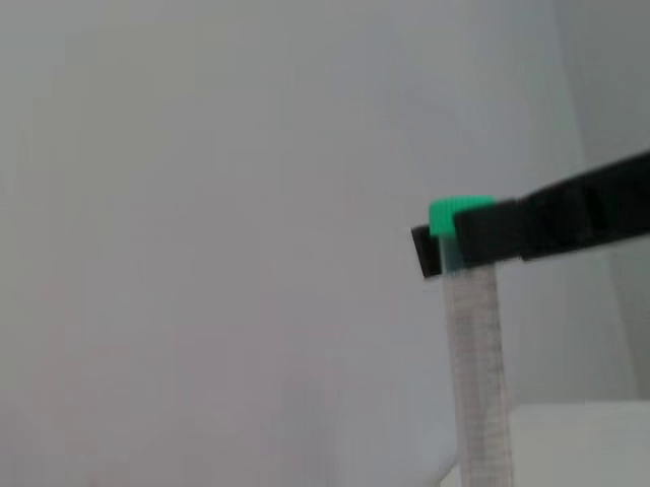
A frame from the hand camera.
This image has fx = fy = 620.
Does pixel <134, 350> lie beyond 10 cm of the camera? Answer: yes
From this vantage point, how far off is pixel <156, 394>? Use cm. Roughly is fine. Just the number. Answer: 37
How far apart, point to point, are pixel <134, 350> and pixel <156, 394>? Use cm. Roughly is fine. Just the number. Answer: 3
